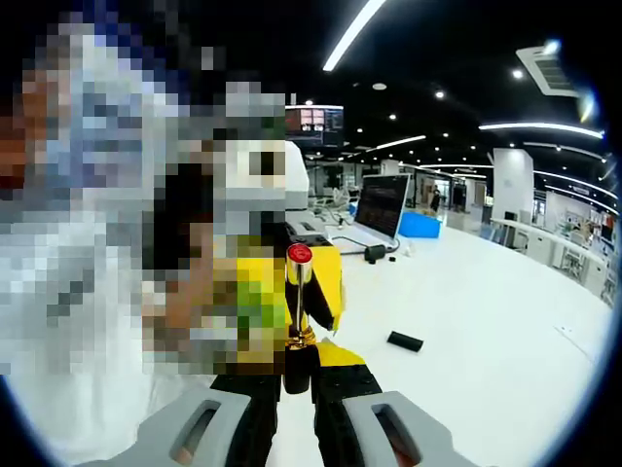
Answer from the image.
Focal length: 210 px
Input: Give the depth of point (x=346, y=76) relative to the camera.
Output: Around 243.6 centimeters
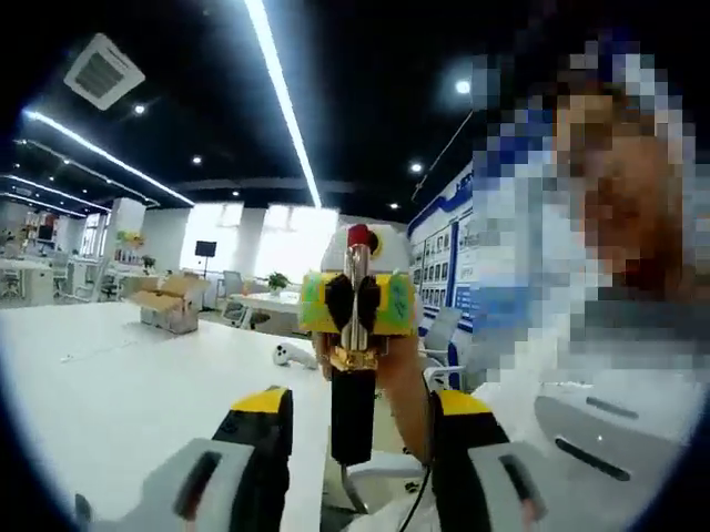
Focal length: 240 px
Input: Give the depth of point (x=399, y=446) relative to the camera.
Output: Around 30.4 centimeters
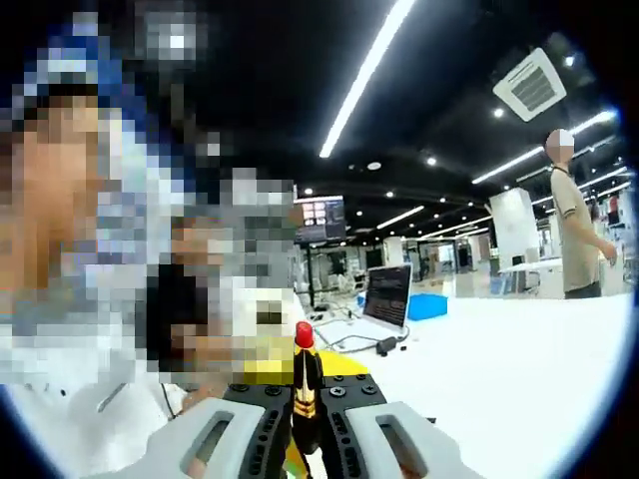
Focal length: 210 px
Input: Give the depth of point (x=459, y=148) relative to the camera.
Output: Around 253.4 centimeters
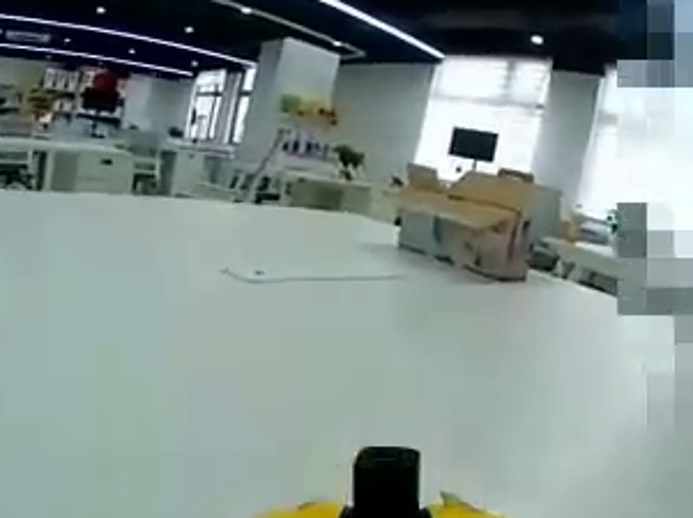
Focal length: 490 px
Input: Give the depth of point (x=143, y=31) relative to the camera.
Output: Around 570.0 centimeters
